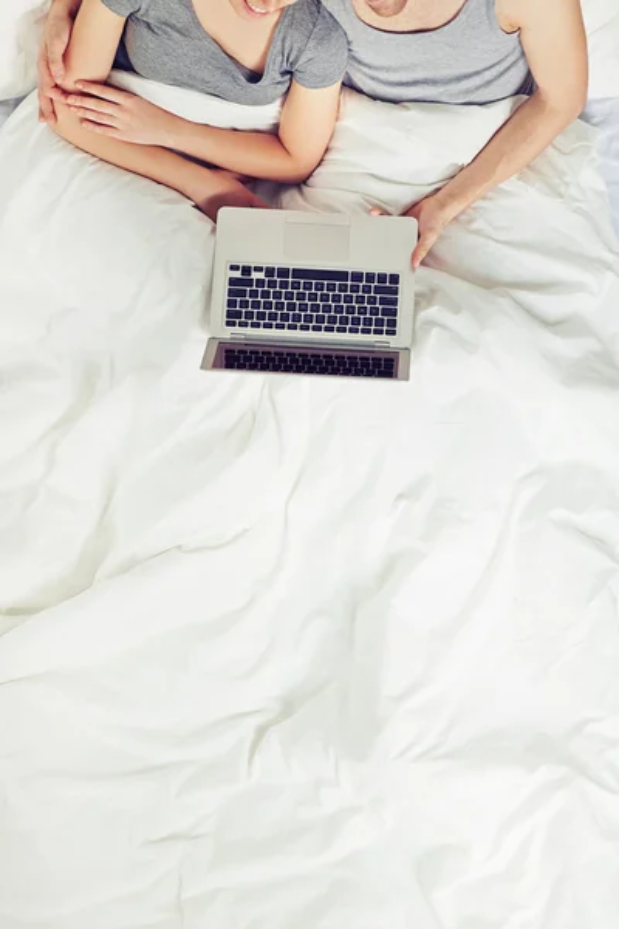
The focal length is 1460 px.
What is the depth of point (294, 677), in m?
2.29
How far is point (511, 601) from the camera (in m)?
2.28
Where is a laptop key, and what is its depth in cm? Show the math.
Position in the image: (319, 274)
Opposite edges: (293, 273), (347, 276)
Size in the image = √((347 - 293)² + (276 - 273)²) = 54 px
True size ≈ 8.7 cm
Distance = focal length · true size / size in the image = 1460 · 8.7 / 54 = 235.2 cm
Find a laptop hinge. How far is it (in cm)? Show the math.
Position in the image: (310, 341)
Opposite edges: (220, 336), (398, 349)
Size in the image = √((398 - 220)² + (349 - 336)²) = 178 px
True size ≈ 28.7 cm
Distance = focal length · true size / size in the image = 1460 · 28.7 / 178 = 235.4 cm
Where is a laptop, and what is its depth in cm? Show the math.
Position in the image: (311, 294)
Opposite edges: (212, 290), (413, 298)
Size in the image = √((413 - 212)² + (298 - 290)²) = 201 px
True size ≈ 32.4 cm
Distance = focal length · true size / size in the image = 1460 · 32.4 / 201 = 235.3 cm
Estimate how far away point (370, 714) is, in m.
2.25
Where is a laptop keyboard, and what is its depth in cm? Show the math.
Position in the image: (311, 301)
Opposite edges: (226, 294), (396, 305)
Size in the image = √((396 - 226)² + (305 - 294)²) = 170 px
True size ≈ 27.4 cm
Distance = focal length · true size / size in the image = 1460 · 27.4 / 170 = 235.3 cm
